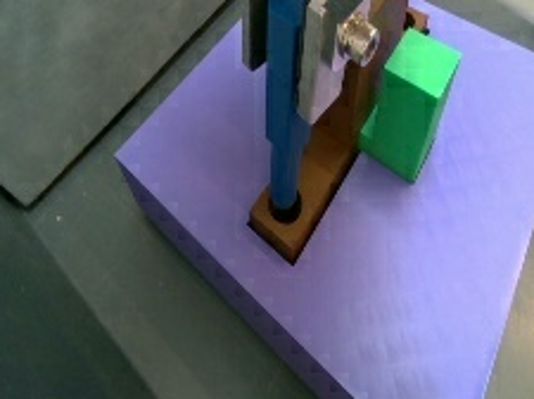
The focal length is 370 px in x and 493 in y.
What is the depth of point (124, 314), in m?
0.254
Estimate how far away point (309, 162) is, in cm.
22.5
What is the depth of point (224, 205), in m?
0.226
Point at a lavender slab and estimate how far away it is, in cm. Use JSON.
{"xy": [395, 312], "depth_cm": 18.9}
